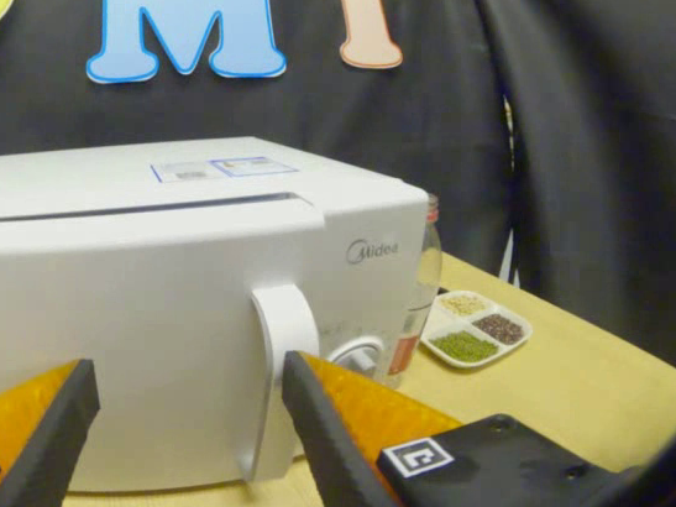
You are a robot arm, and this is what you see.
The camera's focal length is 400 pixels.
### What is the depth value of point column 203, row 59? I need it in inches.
21.6 in

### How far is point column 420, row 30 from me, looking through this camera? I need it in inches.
31.4 in

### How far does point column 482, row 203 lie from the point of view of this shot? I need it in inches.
38.6 in

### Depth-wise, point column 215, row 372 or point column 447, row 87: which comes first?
point column 215, row 372

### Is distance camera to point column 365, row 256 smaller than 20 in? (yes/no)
yes

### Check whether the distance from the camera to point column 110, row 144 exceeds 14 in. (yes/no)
yes

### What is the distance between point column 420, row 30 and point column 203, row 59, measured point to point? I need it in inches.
21.8 in

